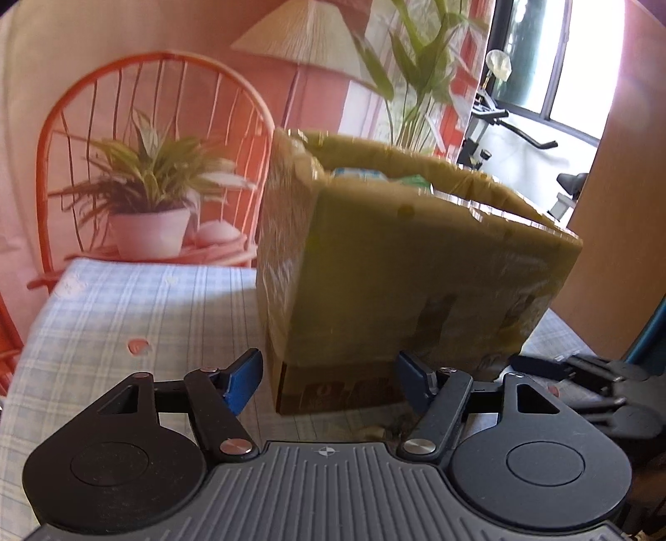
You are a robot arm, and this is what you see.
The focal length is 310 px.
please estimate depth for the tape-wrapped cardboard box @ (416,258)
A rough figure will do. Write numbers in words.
Eighteen centimetres
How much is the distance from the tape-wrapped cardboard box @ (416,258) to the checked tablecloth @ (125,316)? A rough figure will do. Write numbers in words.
Thirty-two centimetres
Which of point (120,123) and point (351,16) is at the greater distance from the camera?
Point (351,16)
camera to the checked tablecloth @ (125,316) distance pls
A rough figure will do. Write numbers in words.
Thirty-one centimetres
